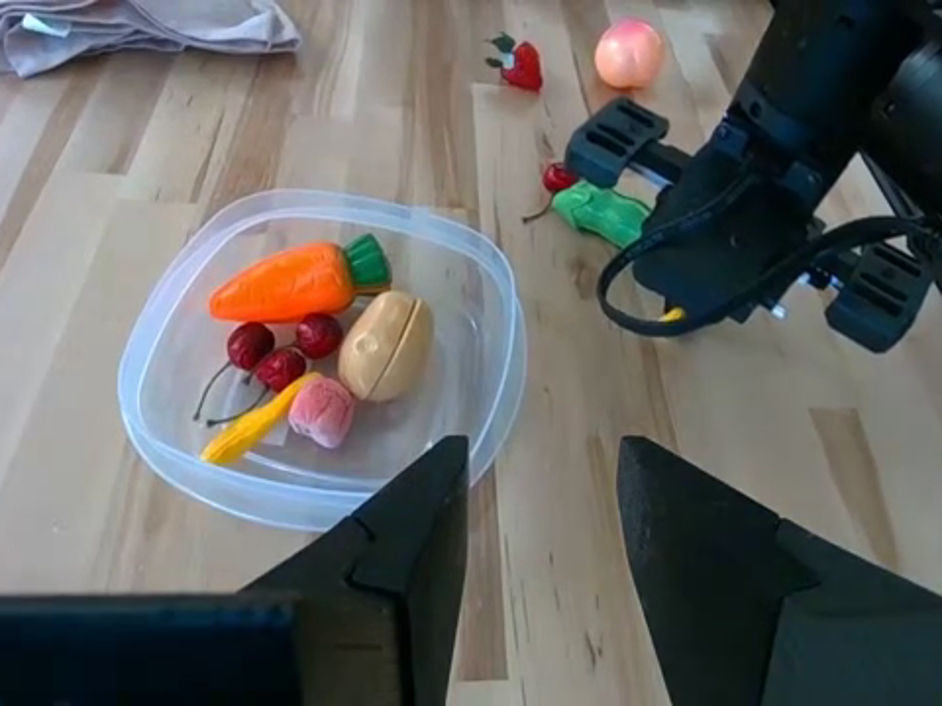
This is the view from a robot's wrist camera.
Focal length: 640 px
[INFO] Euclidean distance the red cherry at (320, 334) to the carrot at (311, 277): 2.9 cm
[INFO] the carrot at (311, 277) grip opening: 3.6 cm
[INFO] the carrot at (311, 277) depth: 31.9 cm
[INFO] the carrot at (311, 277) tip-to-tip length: 9.0 cm
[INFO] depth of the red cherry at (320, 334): 31.7 cm
